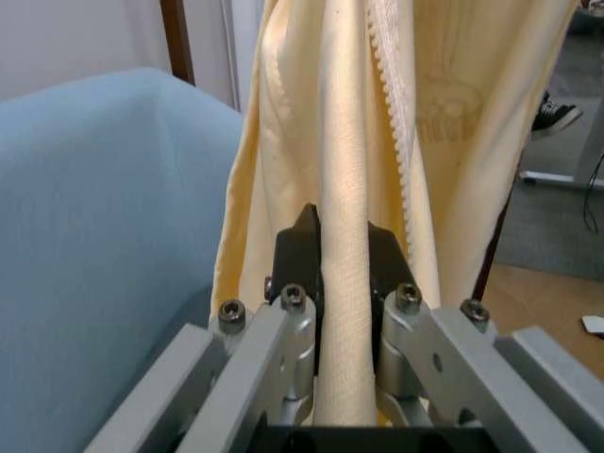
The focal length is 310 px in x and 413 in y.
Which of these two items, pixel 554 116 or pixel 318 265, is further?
pixel 554 116

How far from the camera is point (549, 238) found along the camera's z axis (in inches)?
57.15

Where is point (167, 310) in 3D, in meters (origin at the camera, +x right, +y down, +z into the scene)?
(-0.295, 0.136, 0.682)

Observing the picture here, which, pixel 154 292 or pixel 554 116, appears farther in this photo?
pixel 554 116

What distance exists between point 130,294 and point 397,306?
610 mm

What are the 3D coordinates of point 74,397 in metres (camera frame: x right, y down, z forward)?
(-0.363, 0.204, 0.489)

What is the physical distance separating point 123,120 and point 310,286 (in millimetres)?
574

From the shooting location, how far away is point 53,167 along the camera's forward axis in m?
0.443

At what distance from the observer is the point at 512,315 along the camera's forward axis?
109.0cm

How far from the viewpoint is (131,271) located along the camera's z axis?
58.3cm

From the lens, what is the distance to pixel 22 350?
0.417 m

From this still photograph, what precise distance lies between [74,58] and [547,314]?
149.0 cm

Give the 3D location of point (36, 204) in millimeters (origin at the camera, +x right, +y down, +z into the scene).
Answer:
(-367, -26, 423)

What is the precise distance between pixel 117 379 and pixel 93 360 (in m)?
0.065

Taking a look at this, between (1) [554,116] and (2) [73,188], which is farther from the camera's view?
(1) [554,116]

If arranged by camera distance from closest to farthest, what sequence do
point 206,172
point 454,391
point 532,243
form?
point 454,391, point 206,172, point 532,243

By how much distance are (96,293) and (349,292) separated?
0.555m

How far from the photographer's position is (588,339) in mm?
1025

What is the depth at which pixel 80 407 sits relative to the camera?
50.0 centimetres

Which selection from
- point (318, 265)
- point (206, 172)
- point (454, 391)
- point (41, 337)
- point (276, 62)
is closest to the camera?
point (454, 391)

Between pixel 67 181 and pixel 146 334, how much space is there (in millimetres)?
276

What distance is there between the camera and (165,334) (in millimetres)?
675

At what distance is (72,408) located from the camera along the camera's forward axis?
19.15 inches
